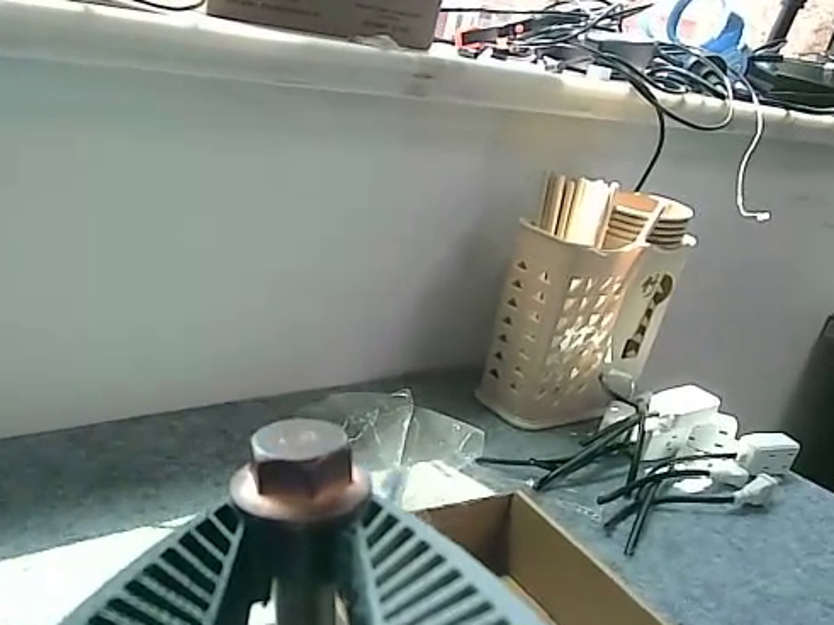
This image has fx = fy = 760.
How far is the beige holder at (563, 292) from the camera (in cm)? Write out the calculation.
Actual size ≈ 15.5 cm
Edge pixels: (531, 428), (580, 244)
Apparent size = √((580 − 531)² + (428 − 244)²) = 190 px
Depth = focal length × actual size ÷ apparent size = 760 × 15.5 ÷ 190 = 62.0 cm
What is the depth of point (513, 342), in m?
0.626
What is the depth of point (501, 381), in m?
0.642
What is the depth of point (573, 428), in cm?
64.6
